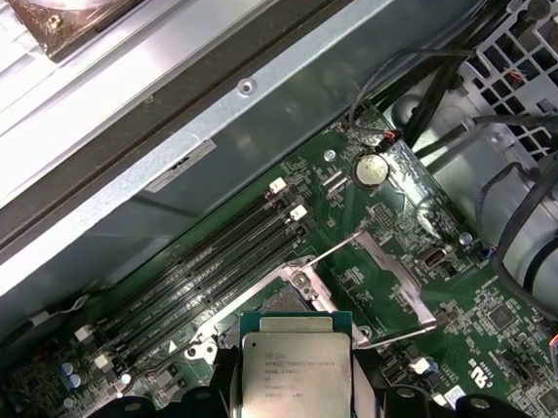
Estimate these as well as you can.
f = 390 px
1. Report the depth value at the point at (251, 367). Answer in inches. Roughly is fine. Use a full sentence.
The distance from the camera to the point at (251, 367) is 6 in.
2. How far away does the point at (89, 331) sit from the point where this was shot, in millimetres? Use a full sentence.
From the lens, the point at (89, 331) is about 228 mm away.
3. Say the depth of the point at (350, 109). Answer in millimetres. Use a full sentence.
The camera sees the point at (350, 109) at a depth of 223 mm.
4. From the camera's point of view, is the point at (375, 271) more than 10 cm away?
yes
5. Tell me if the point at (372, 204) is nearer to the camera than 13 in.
yes
